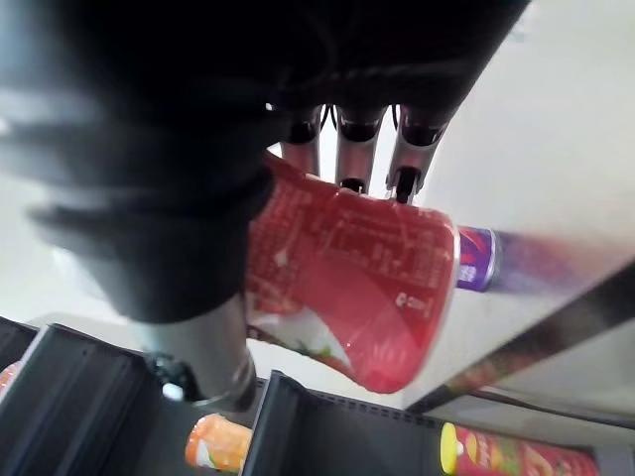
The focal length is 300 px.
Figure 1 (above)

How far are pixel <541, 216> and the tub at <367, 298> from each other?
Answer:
205 millimeters
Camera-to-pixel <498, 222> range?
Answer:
286 millimeters
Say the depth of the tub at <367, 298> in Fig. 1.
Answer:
92 millimeters
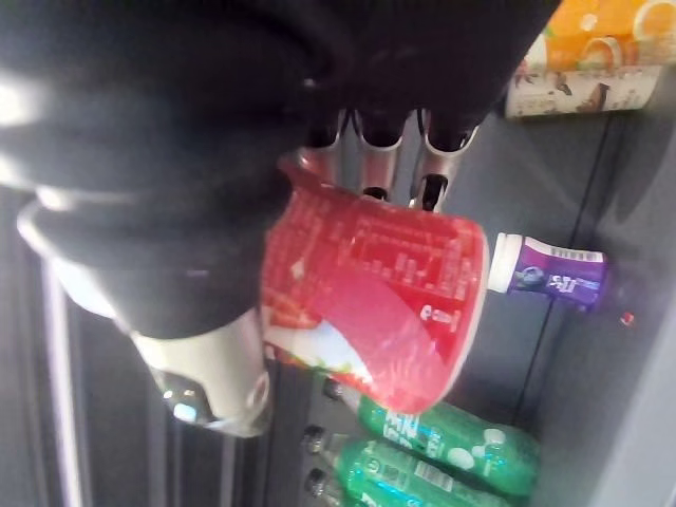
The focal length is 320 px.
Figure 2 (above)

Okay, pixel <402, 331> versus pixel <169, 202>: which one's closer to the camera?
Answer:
pixel <169, 202>
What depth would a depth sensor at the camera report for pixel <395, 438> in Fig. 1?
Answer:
588 millimeters
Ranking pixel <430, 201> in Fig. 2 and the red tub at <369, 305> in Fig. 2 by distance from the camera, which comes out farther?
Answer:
pixel <430, 201> in Fig. 2
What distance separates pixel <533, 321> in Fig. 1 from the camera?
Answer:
221 millimeters
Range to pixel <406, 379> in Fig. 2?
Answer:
88 millimeters
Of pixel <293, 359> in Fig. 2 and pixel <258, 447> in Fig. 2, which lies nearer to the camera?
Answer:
pixel <293, 359> in Fig. 2
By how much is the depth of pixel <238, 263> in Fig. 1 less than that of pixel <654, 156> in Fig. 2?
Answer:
155 millimeters
